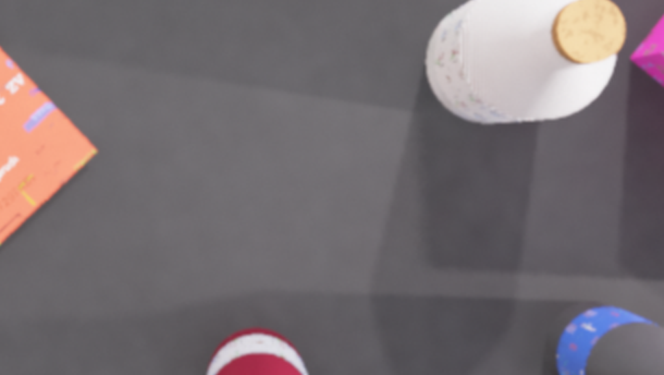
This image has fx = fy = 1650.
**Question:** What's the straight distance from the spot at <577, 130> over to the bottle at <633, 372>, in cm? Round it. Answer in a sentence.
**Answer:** The spot at <577, 130> and the bottle at <633, 372> are 21 cm apart.

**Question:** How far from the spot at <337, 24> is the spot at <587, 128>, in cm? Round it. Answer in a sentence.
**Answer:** The Euclidean distance from the spot at <587, 128> to the spot at <337, 24> measures 17 cm.

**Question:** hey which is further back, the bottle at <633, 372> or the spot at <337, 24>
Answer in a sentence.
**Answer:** Between the bottle at <633, 372> and the spot at <337, 24>, the object deeper in the scene is the spot at <337, 24>.

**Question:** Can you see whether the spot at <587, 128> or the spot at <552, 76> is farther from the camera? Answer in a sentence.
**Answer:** In this photo, of the spot at <587, 128> and the spot at <552, 76>, the more distant one is the spot at <587, 128>.

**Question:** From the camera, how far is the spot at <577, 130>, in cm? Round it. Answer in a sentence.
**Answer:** Looking through the camera, the spot at <577, 130> is about 104 cm away.

